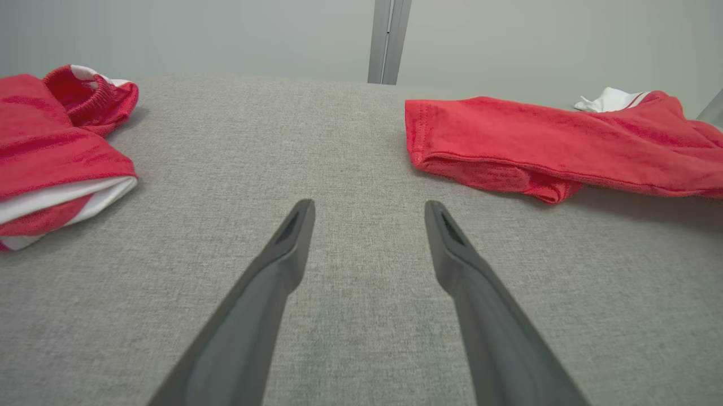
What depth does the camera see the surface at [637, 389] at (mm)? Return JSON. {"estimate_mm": 127}
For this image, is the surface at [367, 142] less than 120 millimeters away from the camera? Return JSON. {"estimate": false}
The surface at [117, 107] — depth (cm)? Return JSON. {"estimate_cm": 22.9}
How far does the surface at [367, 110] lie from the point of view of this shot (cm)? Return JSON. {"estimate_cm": 29.7}
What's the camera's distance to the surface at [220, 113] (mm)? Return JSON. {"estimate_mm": 267}
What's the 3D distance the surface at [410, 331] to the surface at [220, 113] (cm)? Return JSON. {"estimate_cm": 25.6}
